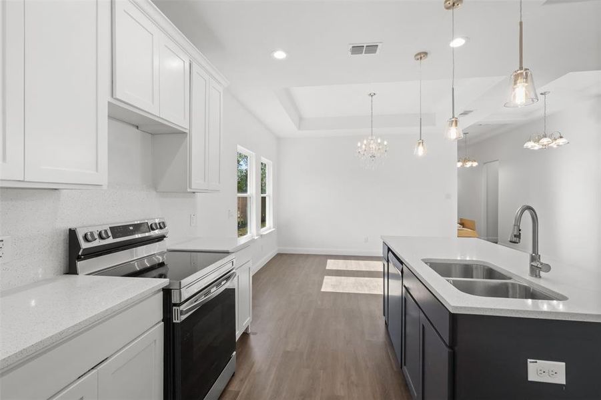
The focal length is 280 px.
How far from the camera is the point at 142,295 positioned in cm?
125

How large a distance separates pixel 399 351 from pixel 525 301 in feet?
3.94

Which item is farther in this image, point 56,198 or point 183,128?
point 183,128

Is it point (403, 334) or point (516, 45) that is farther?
point (516, 45)

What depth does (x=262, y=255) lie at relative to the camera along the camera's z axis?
544cm

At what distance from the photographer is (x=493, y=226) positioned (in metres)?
8.36

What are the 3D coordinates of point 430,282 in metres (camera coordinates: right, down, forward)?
(0.65, 0.41, 1.41)

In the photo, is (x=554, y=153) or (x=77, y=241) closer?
(x=77, y=241)

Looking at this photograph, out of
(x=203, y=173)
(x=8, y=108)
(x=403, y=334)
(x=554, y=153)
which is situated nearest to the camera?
(x=8, y=108)

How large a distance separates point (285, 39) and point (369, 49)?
0.76 metres

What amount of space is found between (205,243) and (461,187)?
9074 millimetres

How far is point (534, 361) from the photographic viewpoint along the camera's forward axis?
3.59ft

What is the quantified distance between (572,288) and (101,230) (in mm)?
2466

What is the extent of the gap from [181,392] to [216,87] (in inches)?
92.1

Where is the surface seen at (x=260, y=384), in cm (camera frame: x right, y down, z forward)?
(-29, 133, 204)

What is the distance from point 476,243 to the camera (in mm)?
2695

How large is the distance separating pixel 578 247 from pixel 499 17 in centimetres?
507

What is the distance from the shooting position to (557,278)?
1.47 meters

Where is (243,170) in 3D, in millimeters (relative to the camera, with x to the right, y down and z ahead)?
(-957, -501, 4777)

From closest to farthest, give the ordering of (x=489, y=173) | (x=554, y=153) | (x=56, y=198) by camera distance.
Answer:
1. (x=56, y=198)
2. (x=554, y=153)
3. (x=489, y=173)

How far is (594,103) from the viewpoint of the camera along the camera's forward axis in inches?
186

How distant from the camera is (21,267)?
1.32m

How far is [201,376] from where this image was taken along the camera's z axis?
5.31 ft
